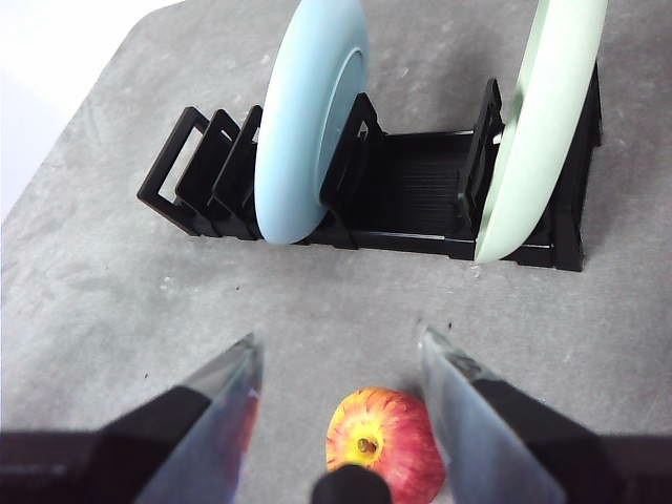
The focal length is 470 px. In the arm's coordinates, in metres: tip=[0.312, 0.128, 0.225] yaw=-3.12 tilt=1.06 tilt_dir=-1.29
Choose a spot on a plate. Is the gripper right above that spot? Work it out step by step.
Plate: pixel (318, 78)
Where the gripper would land: (484, 482)
Offset right in the image ~ -0.035 m
Offset up in the image ~ 0.197 m
Image right, in the arm's axes = (cos(yaw), sin(yaw)) = (cos(-3.12), sin(-3.12)) = (-1.000, -0.022)
Image up, in the arm's axes = (-sin(yaw), cos(yaw)) = (0.022, -1.000)
Move = offset right * image right + offset up * image up = -0.035 * (-1.000, -0.022) + 0.197 * (0.022, -1.000) = (0.039, -0.196) m
Target = tip + move = (0.312, 0.128) + (0.039, -0.196) = (0.351, -0.068) m
Length of the move = sqrt(0.039**2 + (-0.196)**2) = 0.200 m
Lined up (within 0.02 m)? 0.200 >= 0.02, so no
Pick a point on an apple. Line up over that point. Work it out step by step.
Apple: pixel (379, 431)
Where the gripper would land: (484, 482)
Offset right in the image ~ -0.044 m
Offset up in the image ~ 0.018 m
Image right, in the arm's axes = (cos(yaw), sin(yaw)) = (cos(-3.12), sin(-3.12)) = (-1.000, -0.022)
Image up, in the arm's axes = (-sin(yaw), cos(yaw)) = (0.022, -1.000)
Move = offset right * image right + offset up * image up = -0.044 * (-1.000, -0.022) + 0.018 * (0.022, -1.000) = (0.044, -0.017) m
Target = tip + move = (0.312, 0.128) + (0.044, -0.017) = (0.356, 0.111) m
Length of the move = sqrt(0.044**2 + (-0.017)**2) = 0.047 m
Already lined up (within 0.02 m)? 0.047 >= 0.02, so no
